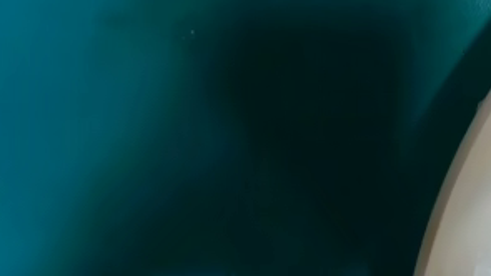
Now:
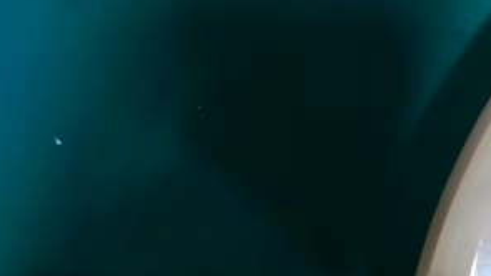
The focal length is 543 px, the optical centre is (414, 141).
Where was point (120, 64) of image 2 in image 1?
[227, 104]
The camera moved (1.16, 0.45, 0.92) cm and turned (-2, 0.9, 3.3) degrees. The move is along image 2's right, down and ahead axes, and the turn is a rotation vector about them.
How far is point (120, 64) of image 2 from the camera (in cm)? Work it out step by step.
Same point in image 1: (227, 104)
Lens distortion: small
With the camera's turn undone = (227, 104) rotated by (2, -0.9, -3.3) degrees = (215, 96)
Shift in x = 215 - 120 = 95 px
Pixels from centre = 215 - 414 = -199 px
Depth = (focal length * move right - pixels from centre * move ahead) / shift = (543 * 1.16 - (-199) * 0.92) / 95 = (629.88 - (-183.08)) / 95 = 812.96 / 95 = 8.6 cm
